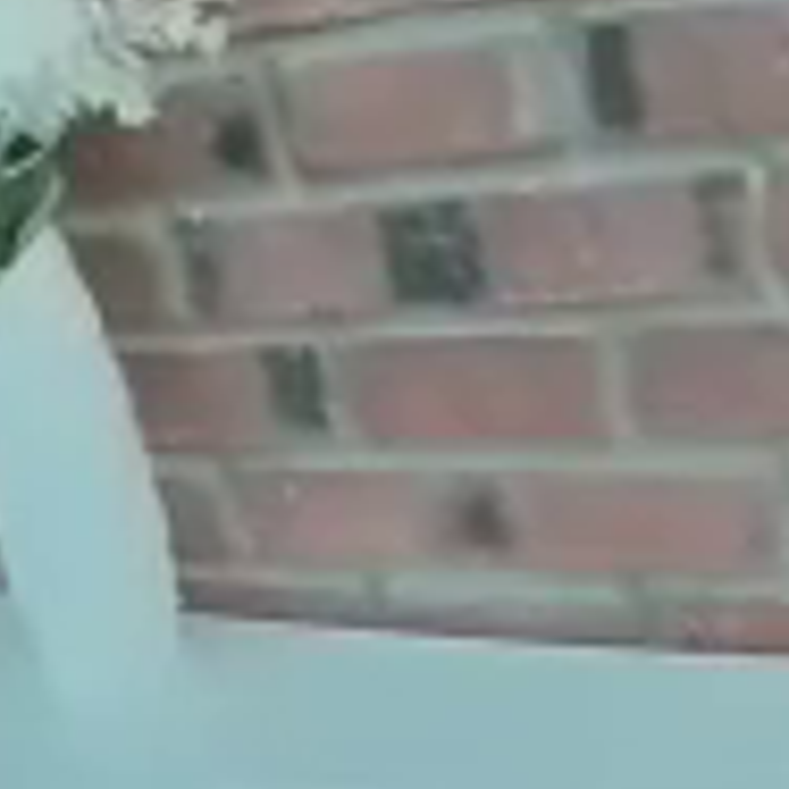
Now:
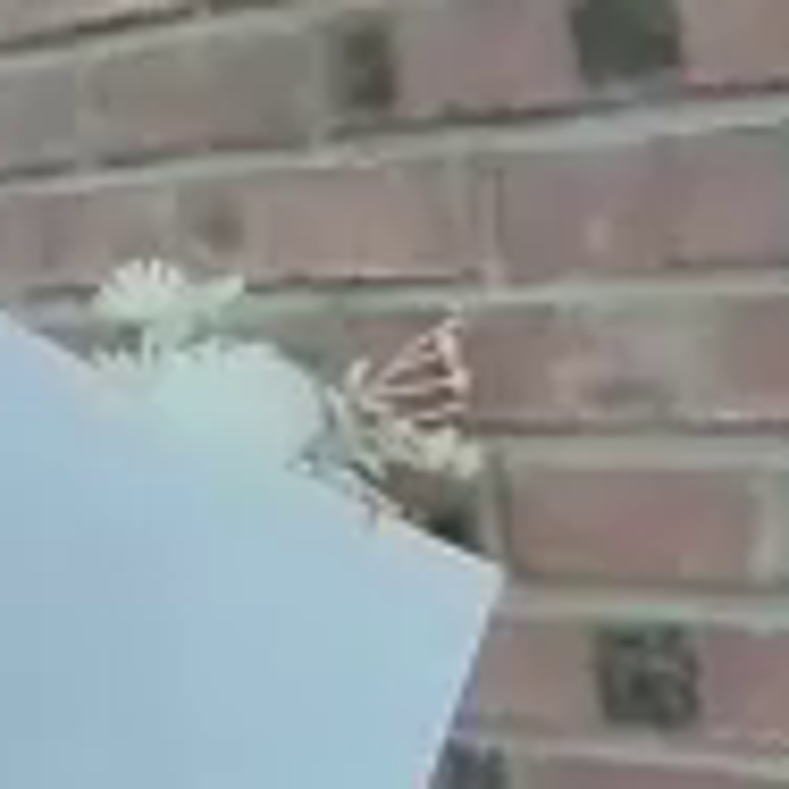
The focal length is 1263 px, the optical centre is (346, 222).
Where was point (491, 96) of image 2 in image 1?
out of view
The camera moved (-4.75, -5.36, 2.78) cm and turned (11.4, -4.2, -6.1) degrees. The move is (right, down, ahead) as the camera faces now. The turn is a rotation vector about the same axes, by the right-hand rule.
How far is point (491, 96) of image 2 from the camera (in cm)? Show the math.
Same point in image 1: out of view, so can't triangulate
Depth by eye ~ 45.5 cm
